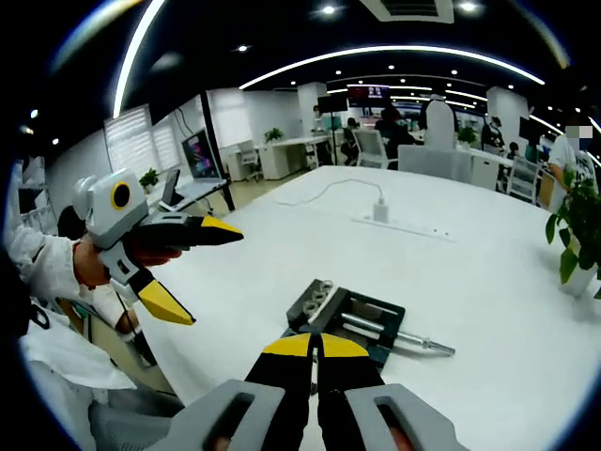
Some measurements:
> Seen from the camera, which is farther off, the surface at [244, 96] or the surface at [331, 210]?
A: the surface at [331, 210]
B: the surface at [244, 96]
B
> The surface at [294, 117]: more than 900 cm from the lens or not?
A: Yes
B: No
B
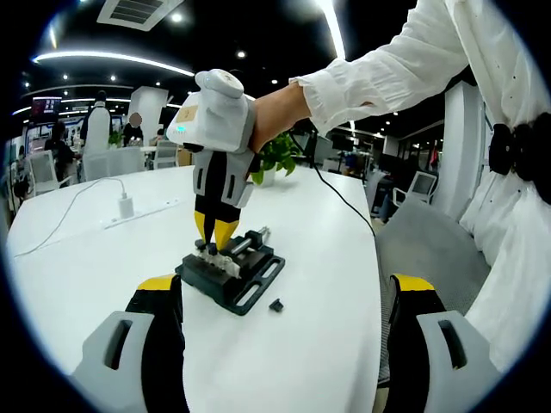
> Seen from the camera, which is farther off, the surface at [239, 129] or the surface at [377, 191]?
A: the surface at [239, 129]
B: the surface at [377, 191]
B
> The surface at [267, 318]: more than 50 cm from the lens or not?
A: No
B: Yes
A
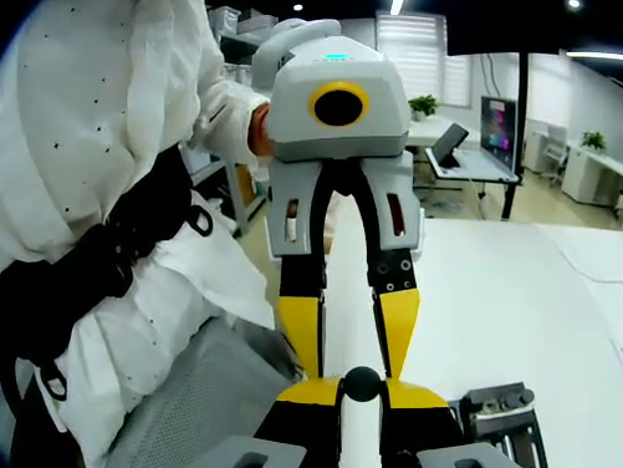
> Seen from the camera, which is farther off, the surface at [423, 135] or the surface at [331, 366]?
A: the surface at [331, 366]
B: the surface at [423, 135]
B
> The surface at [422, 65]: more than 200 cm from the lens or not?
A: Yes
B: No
A
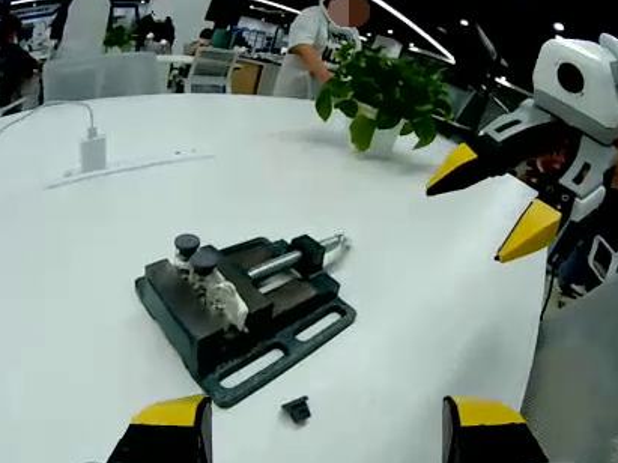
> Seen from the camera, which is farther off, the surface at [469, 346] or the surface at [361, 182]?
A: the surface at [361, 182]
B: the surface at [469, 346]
A
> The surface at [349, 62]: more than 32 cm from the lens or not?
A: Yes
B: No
A
